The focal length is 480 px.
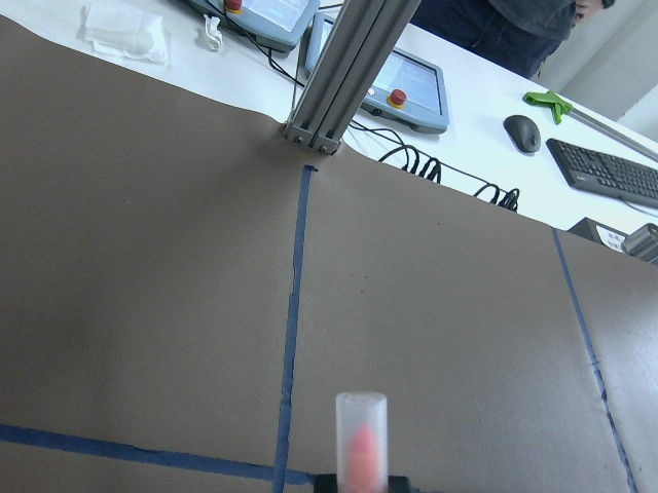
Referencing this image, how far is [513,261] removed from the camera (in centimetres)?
64.1

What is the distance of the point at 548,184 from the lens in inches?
40.11

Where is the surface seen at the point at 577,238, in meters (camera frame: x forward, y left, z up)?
(0.743, -0.385, 0.016)

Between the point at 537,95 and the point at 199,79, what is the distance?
89.5 cm

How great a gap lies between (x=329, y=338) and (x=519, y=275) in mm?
311

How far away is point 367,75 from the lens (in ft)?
1.672

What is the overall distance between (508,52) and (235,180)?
3.851 feet

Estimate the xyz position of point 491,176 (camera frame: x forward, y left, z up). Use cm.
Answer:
(94.2, -31.9, 14.4)

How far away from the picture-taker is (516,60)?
4.576 ft

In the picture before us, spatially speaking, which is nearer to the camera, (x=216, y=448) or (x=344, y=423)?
(x=344, y=423)

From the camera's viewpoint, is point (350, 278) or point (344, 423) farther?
point (350, 278)

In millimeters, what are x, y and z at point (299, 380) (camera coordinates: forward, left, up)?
(415, 26, -114)

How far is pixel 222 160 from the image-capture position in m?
0.523

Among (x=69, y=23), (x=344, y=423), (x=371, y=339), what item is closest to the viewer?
(x=344, y=423)

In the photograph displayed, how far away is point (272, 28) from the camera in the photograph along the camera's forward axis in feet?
2.787

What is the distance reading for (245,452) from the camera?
1.190ft

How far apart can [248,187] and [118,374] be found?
0.777 feet

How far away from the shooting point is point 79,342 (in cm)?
35.8

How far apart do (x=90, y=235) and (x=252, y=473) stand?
0.238 m

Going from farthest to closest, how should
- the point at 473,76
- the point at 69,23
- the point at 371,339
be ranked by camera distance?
the point at 473,76, the point at 69,23, the point at 371,339

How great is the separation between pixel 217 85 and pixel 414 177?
1.131 feet

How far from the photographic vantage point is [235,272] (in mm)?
450

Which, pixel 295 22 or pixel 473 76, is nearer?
pixel 295 22
